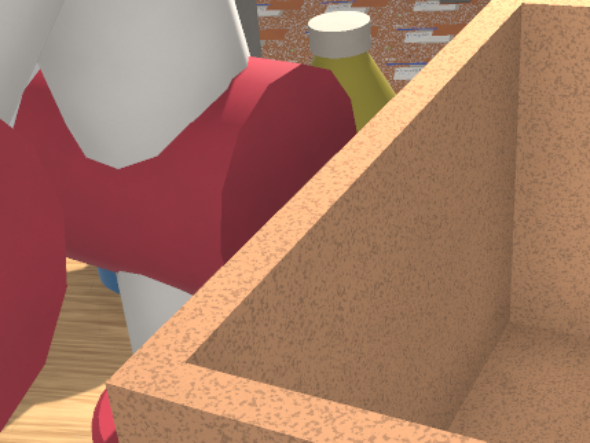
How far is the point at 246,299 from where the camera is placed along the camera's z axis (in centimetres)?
26.5

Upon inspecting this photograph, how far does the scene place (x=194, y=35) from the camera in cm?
32.2

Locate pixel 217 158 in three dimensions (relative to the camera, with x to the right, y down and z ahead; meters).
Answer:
(-0.025, -0.020, 0.327)

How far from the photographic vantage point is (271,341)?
282mm

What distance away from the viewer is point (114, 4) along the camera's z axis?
30.4cm

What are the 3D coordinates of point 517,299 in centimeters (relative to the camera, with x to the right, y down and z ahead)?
(11.3, 4.0, 52.0)

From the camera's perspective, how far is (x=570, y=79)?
17.88 inches

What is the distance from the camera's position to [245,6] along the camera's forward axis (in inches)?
110.98

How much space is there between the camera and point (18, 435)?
0.485 meters

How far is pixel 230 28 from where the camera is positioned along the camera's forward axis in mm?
337

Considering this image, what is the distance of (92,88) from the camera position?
0.324m
